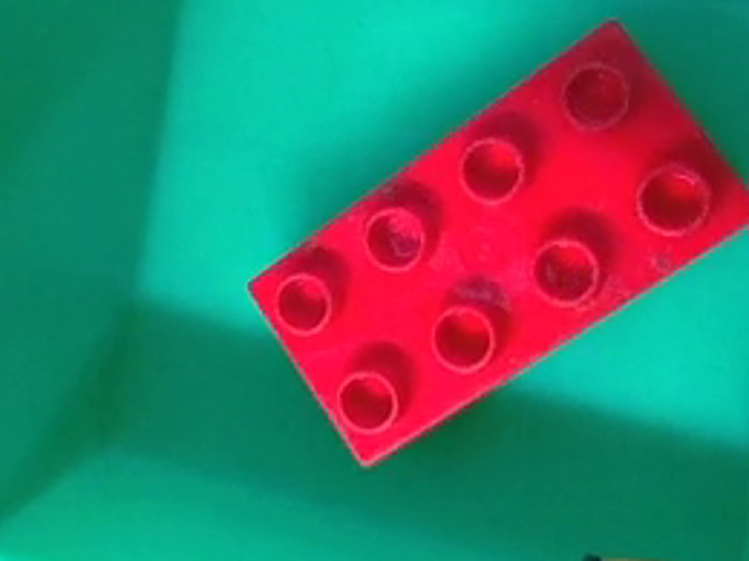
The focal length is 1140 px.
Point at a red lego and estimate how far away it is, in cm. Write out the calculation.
Position in the image: (580, 191)
Edge pixels: (308, 383), (689, 115)
Apparent span = sqrt((689 - 308)^2 + (383 - 115)^2) = 466 px
Physical span ≈ 6.3 cm
Distance from the camera = focal length * physical span / apparent span = 1140 * 6.3 / 466 = 15.4 cm
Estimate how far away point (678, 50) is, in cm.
16.1
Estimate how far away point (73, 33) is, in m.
0.163
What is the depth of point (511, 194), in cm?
14.9
